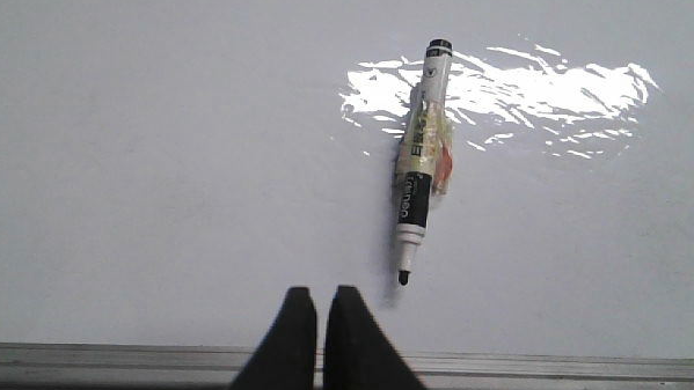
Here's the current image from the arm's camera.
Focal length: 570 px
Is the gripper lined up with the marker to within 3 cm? No.
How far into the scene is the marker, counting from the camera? 30.1 cm from the camera.
